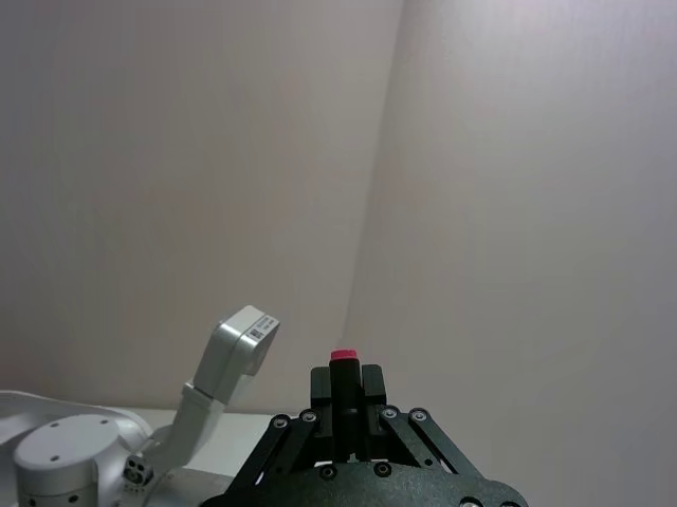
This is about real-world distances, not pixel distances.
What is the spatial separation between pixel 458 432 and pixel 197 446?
40.7 centimetres

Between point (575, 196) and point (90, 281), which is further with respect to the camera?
point (90, 281)

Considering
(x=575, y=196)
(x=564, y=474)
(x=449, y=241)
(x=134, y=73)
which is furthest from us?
(x=134, y=73)

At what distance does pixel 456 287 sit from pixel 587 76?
0.304 meters

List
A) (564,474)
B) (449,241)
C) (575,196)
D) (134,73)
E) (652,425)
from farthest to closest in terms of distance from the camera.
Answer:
(134,73), (449,241), (575,196), (564,474), (652,425)

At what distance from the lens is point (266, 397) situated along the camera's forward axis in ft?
2.985

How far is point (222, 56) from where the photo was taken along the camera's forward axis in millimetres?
802

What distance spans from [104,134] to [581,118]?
0.745 m

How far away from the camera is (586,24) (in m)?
0.462

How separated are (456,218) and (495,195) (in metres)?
0.085

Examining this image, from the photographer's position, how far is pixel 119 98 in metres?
0.743

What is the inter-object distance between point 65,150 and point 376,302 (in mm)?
629

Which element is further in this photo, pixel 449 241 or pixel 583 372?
pixel 449 241

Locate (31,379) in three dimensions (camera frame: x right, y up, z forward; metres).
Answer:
(-0.551, -0.228, 0.746)

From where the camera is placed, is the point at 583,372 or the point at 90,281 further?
the point at 90,281

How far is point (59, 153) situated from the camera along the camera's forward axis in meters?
0.717

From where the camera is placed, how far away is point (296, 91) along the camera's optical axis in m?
0.867

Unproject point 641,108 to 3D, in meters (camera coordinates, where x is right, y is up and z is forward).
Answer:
(0.284, 0.136, 0.384)

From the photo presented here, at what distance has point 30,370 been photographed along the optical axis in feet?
2.438

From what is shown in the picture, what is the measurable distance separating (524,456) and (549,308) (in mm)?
160

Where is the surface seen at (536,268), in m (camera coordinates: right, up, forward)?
(0.227, -0.017, 0.469)

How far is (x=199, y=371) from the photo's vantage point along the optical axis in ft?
0.718

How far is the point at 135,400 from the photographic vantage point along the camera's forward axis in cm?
81.3
